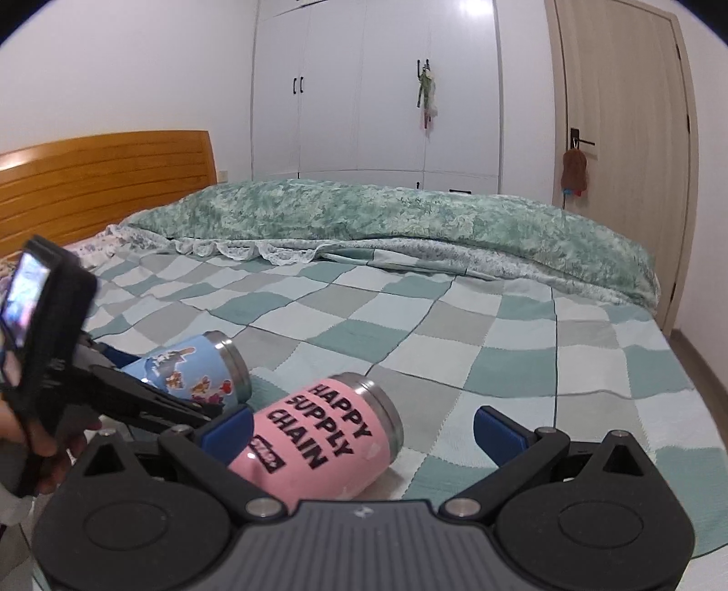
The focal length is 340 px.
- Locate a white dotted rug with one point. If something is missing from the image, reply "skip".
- skip
- Say the depth of the point at 280,145. I need it in millimetres.
- 2038 millimetres
- Locate a pink cup and estimate the distance from the camera (millimetres). If something is missing from the image, reply "skip".
- 319,432, 181 millimetres
- Can the camera see the wooden headboard right now? Answer yes or no.
- Yes
- What's the z-distance of the door at 619,114 from the camera? I need it in millimetres. If something is missing from the image, reply "skip".
- 1128 millimetres
